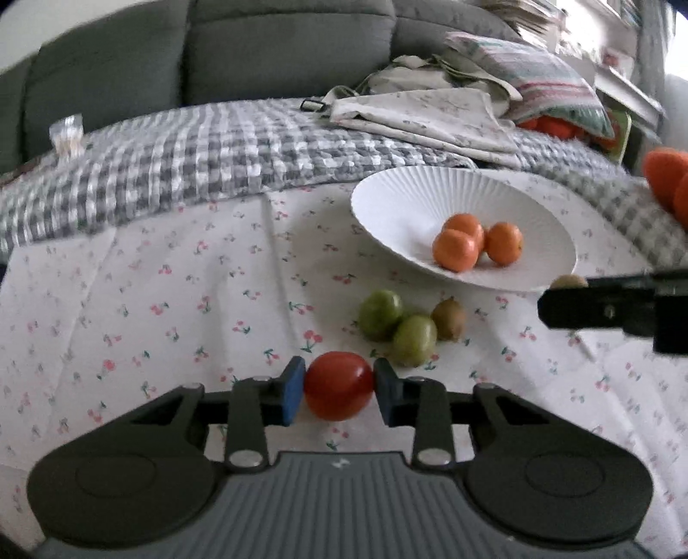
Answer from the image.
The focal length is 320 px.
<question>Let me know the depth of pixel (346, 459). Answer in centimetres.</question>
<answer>6.1</answer>
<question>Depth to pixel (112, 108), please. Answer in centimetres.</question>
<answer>60.4</answer>
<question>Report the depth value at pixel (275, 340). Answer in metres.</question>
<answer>0.207</answer>
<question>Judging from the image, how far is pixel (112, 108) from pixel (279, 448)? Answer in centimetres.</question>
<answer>94.4</answer>
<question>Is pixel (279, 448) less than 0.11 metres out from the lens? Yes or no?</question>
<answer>no</answer>
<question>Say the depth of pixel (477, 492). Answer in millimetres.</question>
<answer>47</answer>
